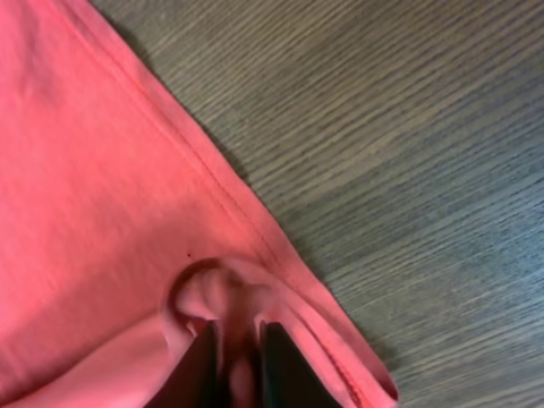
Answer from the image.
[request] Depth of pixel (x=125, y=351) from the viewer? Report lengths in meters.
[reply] 0.173 meters from the camera.
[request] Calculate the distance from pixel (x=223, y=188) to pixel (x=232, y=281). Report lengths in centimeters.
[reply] Somewhere around 4.1 centimeters.
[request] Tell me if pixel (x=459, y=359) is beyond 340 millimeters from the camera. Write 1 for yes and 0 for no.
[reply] 0
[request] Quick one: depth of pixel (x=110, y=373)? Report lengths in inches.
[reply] Roughly 7.0 inches from the viewpoint.
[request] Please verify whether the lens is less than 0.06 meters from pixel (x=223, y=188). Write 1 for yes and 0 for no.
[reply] 0
